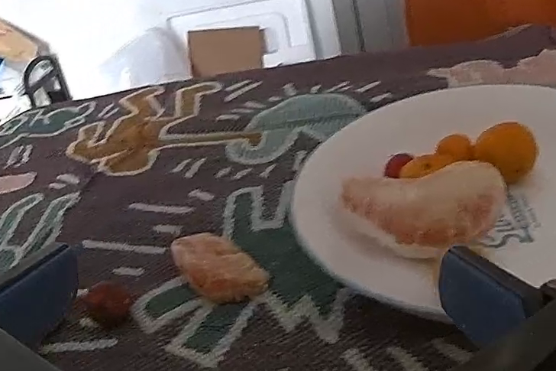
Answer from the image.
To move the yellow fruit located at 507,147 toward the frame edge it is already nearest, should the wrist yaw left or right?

Left.

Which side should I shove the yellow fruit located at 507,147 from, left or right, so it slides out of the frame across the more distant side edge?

Right.

